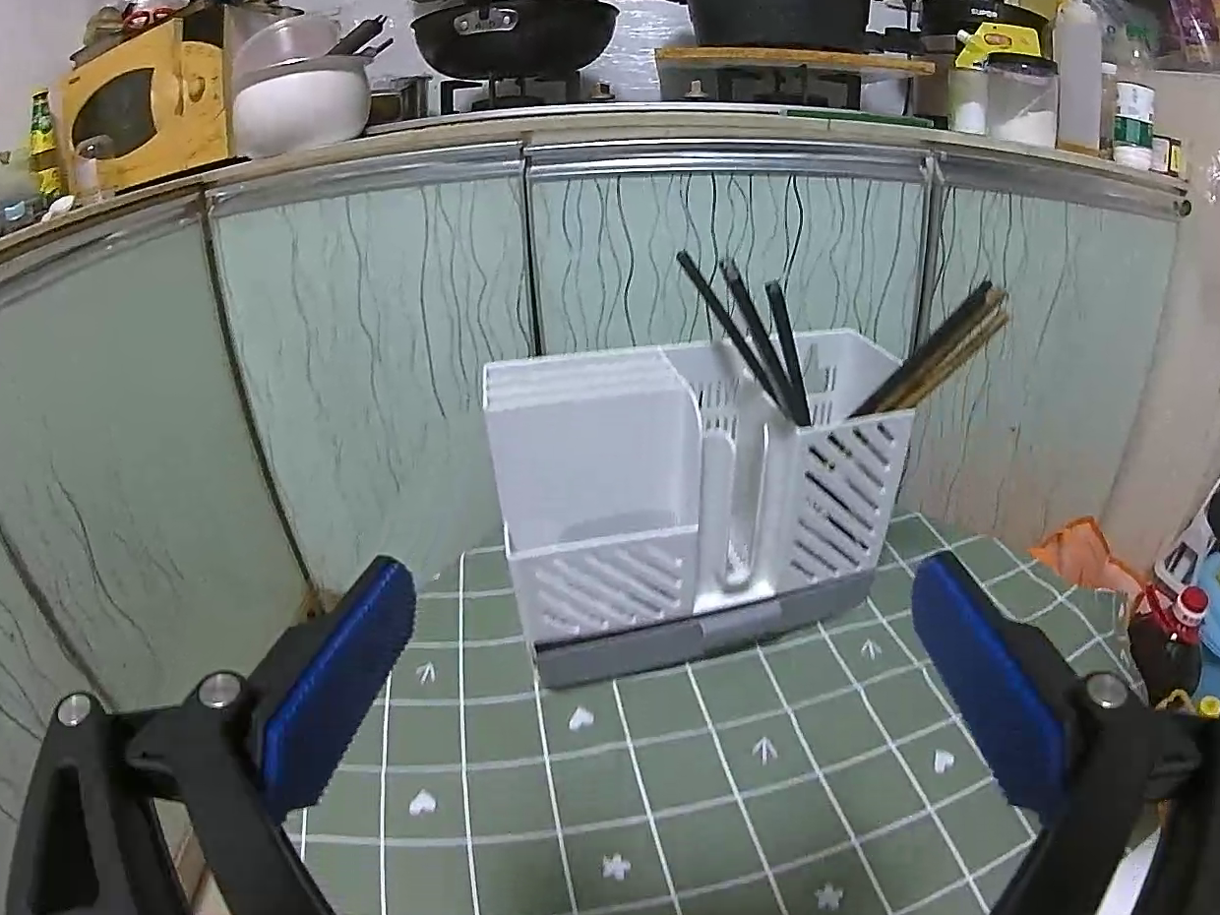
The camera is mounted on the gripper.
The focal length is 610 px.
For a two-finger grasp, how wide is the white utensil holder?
About 16.6 cm.
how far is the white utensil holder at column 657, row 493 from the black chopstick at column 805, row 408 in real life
About 9.0 cm.
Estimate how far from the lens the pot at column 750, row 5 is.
About 72.0 cm.
